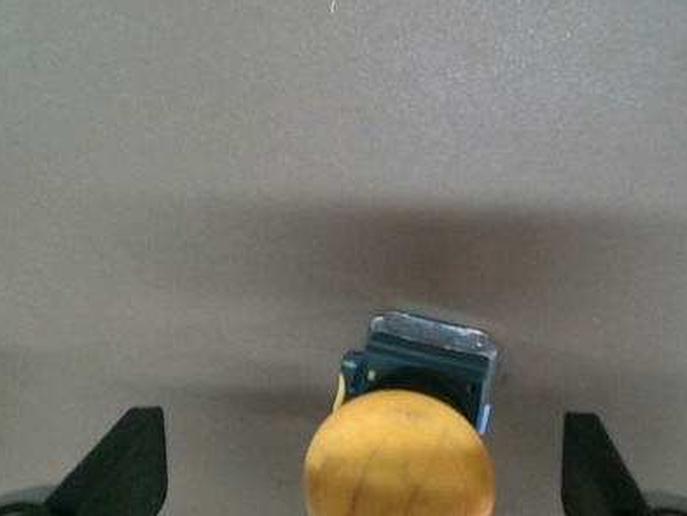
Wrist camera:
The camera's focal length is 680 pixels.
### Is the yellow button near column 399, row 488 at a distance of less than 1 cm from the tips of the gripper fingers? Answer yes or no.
no

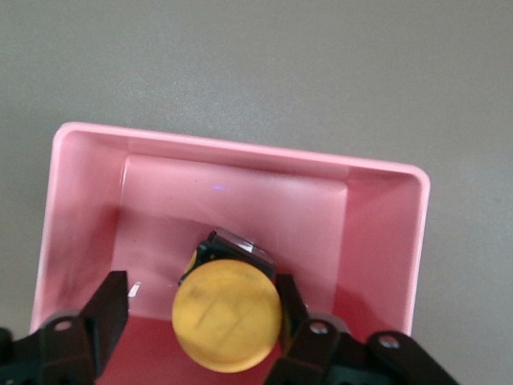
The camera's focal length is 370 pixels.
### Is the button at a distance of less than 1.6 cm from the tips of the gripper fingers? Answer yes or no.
no

